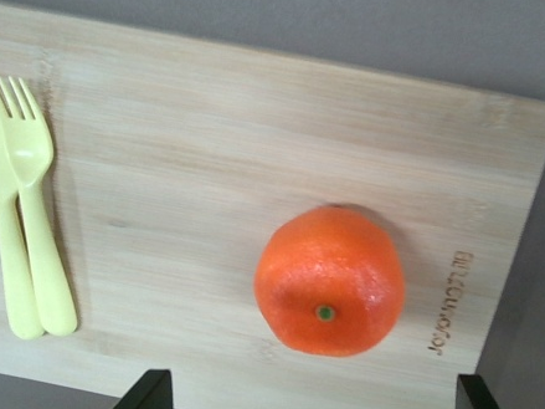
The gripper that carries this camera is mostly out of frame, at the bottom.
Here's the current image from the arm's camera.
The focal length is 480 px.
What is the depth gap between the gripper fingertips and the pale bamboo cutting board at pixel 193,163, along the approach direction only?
10.1 cm
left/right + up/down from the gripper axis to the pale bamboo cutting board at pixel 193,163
left 7.1 cm, up 8.3 cm
